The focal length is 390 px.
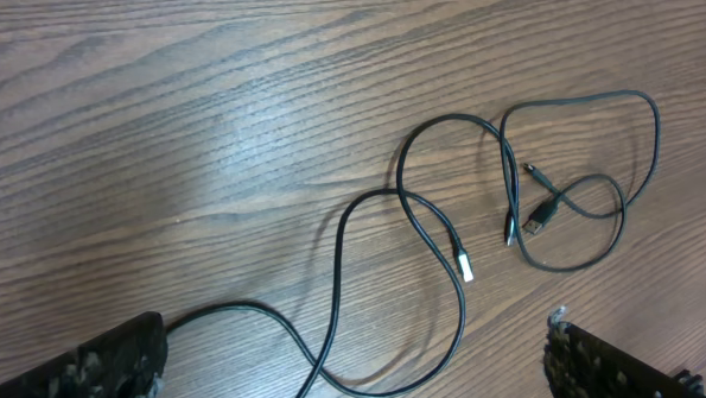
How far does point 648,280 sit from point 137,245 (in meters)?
0.55

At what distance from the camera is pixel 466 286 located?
359 mm

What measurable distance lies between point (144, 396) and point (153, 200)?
19.9 centimetres

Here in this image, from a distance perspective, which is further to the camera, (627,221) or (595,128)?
(627,221)

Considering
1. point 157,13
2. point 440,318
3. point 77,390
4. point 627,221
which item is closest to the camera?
point 77,390

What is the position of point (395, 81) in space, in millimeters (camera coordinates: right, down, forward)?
(35, -96, 316)

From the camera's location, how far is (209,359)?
281 millimetres

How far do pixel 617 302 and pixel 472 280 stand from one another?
216mm

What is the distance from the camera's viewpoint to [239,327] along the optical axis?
28.7 centimetres

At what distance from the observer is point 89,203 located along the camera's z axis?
0.811 feet

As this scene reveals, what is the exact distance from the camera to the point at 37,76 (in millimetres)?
233

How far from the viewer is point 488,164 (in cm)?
35.5

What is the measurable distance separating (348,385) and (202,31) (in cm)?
29.3

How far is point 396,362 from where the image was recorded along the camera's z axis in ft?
1.11

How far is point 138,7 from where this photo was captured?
0.815 ft

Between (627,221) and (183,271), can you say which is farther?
(627,221)

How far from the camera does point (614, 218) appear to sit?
424 millimetres

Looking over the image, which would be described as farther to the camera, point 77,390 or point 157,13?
point 157,13

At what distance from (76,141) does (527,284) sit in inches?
15.60

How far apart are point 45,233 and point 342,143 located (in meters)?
0.20

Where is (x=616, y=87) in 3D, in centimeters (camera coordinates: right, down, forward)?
(28.7, -12.2, 40.9)

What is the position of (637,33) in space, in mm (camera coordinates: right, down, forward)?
(315, -182, 414)

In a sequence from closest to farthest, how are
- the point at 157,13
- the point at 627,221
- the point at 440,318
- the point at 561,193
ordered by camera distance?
the point at 157,13
the point at 440,318
the point at 561,193
the point at 627,221
